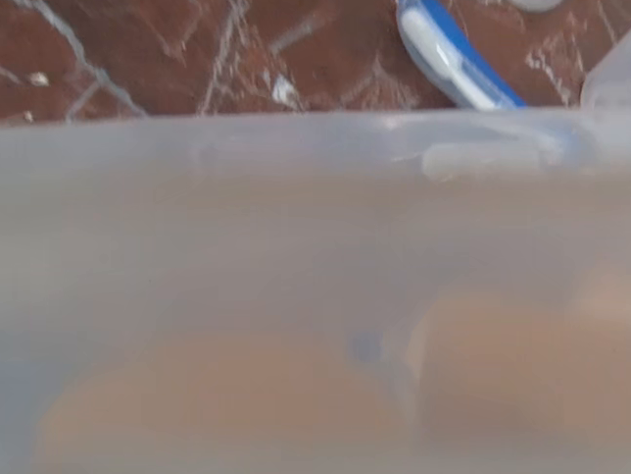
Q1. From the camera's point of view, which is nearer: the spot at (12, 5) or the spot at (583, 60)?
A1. The spot at (12, 5)

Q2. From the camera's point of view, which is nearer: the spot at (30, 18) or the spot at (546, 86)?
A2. The spot at (30, 18)

